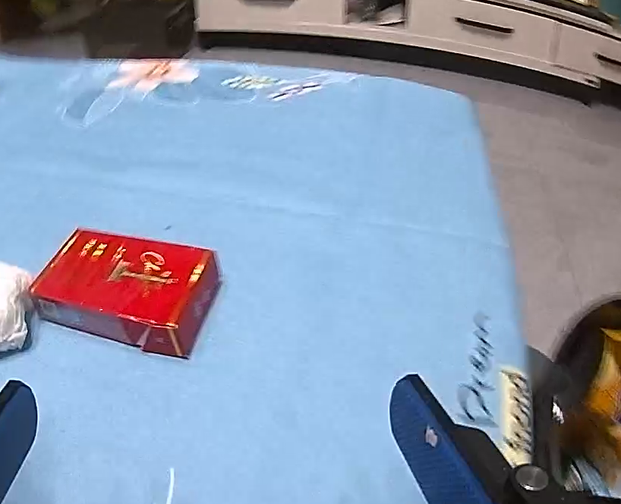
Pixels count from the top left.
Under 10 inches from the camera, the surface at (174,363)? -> yes
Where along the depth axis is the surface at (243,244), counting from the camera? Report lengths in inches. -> approx. 11.0 inches
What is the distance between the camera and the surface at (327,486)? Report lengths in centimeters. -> approx. 17.3 centimeters
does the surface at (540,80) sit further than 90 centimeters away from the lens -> yes
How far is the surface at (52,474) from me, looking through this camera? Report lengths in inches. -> approx. 6.4 inches
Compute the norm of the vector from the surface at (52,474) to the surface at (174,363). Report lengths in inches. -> approx. 3.1 inches
